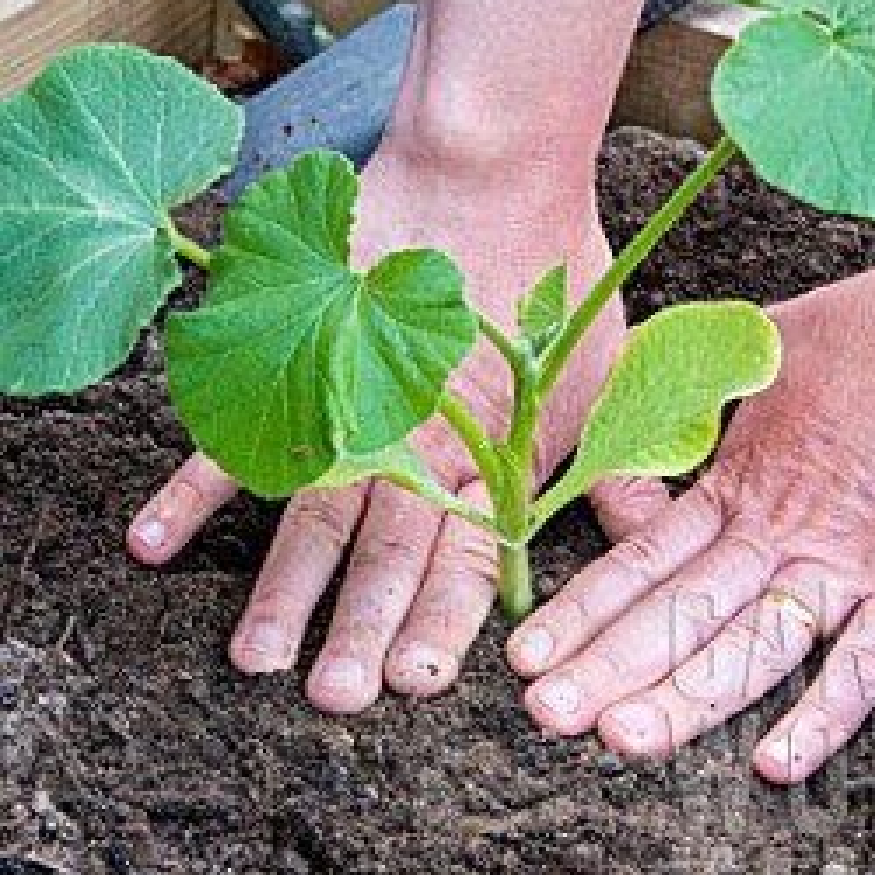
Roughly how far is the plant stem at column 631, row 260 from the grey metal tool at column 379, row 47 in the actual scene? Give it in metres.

0.321 m.

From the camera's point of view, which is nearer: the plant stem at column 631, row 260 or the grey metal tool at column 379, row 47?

The plant stem.

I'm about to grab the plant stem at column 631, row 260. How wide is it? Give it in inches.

0.3 in.

